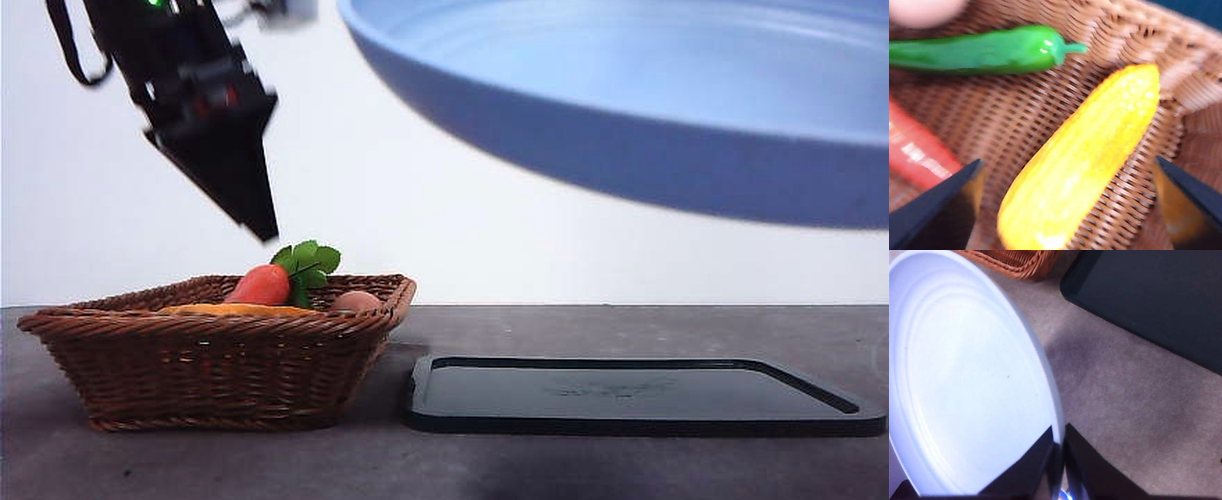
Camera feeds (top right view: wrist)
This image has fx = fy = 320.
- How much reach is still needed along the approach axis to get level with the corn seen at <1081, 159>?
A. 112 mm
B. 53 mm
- B
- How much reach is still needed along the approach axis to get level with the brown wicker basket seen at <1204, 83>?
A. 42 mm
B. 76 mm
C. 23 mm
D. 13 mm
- B
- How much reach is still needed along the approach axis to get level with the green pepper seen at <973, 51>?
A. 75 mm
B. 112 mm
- B
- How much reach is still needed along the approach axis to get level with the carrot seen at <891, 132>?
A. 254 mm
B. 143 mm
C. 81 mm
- C
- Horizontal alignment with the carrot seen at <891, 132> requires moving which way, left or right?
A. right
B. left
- B
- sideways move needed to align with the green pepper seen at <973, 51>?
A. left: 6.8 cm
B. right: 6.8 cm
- A
